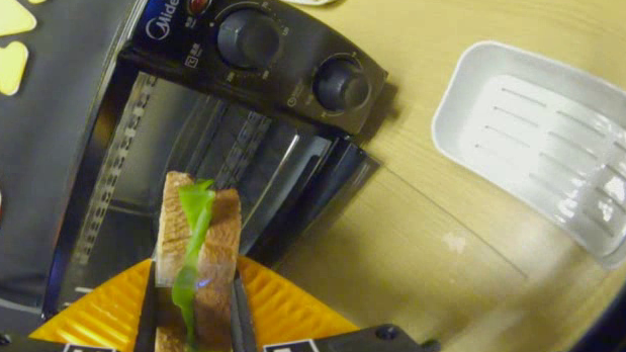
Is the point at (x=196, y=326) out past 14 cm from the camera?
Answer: No
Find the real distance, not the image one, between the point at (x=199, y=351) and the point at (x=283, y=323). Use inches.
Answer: 1.7 in
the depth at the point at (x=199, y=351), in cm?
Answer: 10.5 cm
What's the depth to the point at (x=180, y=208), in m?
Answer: 0.122 m
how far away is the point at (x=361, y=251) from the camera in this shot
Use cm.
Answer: 24.5 cm
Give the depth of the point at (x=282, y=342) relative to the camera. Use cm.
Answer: 8.3 cm
